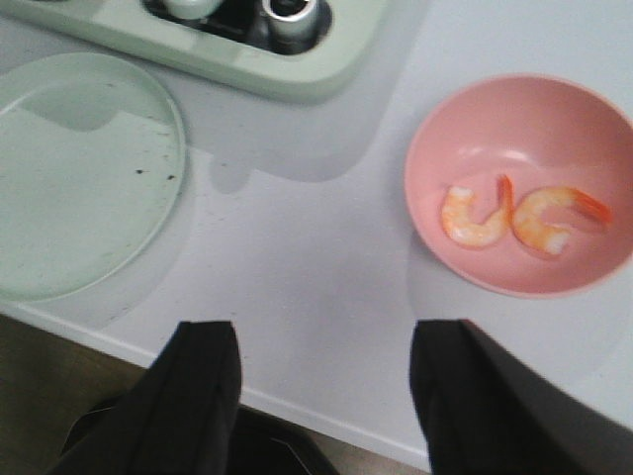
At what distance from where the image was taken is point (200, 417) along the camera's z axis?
0.265 ft

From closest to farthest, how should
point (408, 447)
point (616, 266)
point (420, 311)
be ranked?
point (616, 266) < point (408, 447) < point (420, 311)

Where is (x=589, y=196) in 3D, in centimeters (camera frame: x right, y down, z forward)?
(16.9, -1.8, 30.1)

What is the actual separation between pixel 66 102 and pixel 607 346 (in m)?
0.413

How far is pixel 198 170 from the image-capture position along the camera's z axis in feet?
1.170

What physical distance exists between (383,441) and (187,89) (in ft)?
0.936

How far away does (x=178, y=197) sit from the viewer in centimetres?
35.2

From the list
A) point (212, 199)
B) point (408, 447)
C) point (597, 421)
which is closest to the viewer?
point (597, 421)

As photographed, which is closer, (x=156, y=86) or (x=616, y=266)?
(x=616, y=266)

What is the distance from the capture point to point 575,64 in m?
0.358

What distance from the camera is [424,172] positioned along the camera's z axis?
1.010 ft

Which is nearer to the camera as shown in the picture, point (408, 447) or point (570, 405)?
point (570, 405)

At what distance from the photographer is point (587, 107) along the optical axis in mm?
291

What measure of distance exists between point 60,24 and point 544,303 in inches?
15.14

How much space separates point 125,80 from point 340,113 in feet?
0.546

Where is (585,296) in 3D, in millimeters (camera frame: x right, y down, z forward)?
(171, 44, 309)

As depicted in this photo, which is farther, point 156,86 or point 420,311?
point 156,86

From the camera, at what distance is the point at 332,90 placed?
325 mm

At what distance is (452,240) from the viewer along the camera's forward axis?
314mm

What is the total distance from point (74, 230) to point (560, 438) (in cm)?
34.5

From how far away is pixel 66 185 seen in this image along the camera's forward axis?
35.7 centimetres

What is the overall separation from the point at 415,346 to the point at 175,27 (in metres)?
0.290

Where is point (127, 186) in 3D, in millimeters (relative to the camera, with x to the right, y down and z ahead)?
(-134, -28, 353)
